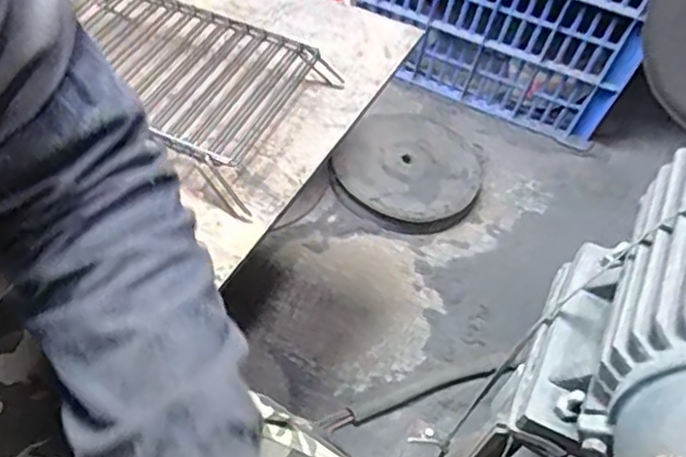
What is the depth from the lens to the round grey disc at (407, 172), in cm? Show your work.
Opposite edges: (332, 170), (483, 170)
True span parallel to the image plane ≈ 29.8 cm
Span in the image = 483 − 332 = 151 px
Focal length ≈ 660 px
Distance from the camera = focal length × true span ÷ span in the image = 660 × 29.8 ÷ 151 = 130.3 cm
